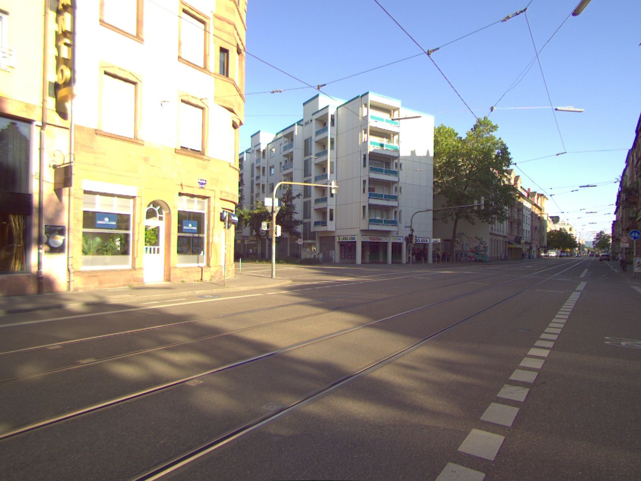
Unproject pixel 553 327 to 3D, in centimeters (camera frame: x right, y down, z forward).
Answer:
(431, 155, 727)

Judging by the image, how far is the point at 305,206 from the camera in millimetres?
53760

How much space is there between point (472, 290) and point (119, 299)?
11389 mm

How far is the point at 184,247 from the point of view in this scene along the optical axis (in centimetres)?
1931

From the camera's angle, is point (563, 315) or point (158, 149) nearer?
point (563, 315)

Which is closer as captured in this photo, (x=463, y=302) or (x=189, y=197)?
(x=463, y=302)

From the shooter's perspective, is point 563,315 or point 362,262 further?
point 362,262

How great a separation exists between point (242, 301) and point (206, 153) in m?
8.66

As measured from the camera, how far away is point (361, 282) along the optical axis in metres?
16.8

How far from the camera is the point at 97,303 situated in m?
10.2

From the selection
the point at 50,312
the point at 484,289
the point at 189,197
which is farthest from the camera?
the point at 189,197

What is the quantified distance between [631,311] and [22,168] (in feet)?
55.2

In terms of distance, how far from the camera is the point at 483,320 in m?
8.13

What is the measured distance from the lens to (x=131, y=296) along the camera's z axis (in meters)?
11.3

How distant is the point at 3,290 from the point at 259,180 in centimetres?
5497

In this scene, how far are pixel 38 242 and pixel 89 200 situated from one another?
2.12 metres

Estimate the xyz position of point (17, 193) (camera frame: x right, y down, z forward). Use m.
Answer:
(-8.60, -1.27, 11.22)

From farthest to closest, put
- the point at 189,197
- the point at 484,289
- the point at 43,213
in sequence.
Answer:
1. the point at 189,197
2. the point at 484,289
3. the point at 43,213

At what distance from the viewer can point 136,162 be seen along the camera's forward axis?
14.3 metres

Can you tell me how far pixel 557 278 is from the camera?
20225 mm

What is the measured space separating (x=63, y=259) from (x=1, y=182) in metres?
2.64

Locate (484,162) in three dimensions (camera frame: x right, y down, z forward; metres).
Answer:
(21.84, -9.96, 52.35)

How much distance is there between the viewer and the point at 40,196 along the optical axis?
38.6 feet
